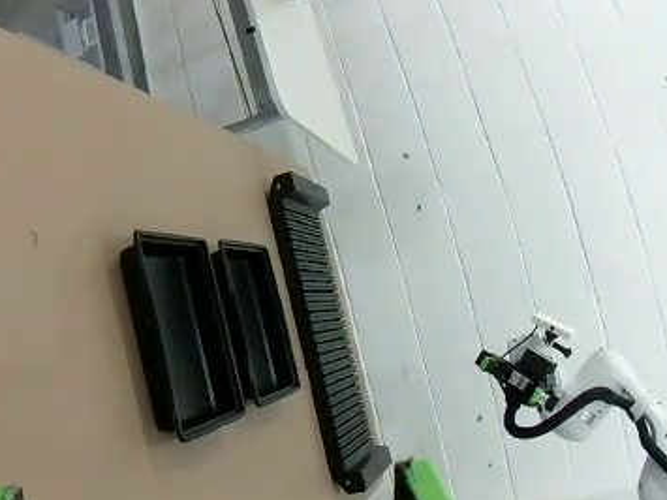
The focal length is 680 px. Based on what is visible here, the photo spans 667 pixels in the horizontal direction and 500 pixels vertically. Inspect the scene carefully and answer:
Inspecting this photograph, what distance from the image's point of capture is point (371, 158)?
2201mm

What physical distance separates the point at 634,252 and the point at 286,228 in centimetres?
134.1

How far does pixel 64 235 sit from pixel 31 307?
0.268 ft

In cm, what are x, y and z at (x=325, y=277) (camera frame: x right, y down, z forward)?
(-1.1, 4.3, 108.7)

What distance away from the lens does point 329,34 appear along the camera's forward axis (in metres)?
2.278

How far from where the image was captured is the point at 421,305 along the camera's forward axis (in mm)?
2102

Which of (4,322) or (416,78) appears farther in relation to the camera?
(416,78)

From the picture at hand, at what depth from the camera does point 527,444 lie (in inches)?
77.18

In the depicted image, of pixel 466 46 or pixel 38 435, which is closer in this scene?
pixel 38 435

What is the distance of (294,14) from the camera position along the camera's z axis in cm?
159.8

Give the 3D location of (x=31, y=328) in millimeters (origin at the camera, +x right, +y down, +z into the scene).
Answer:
(-213, 55, 444)

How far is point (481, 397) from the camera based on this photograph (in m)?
2.011

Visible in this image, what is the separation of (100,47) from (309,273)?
171.6 centimetres

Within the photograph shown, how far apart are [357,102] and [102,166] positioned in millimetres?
1716

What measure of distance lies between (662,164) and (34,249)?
1.896m

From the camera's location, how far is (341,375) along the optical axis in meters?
1.020

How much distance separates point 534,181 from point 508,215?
0.436ft

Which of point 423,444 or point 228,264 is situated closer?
point 228,264

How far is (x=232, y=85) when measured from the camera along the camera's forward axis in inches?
94.08

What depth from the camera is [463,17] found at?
84.37 inches

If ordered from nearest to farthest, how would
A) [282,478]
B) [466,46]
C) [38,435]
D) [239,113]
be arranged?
[38,435] < [282,478] < [466,46] < [239,113]

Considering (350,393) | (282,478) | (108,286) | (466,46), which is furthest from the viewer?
(466,46)

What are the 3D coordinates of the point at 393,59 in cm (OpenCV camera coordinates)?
(21.1, -63.3, 220.6)
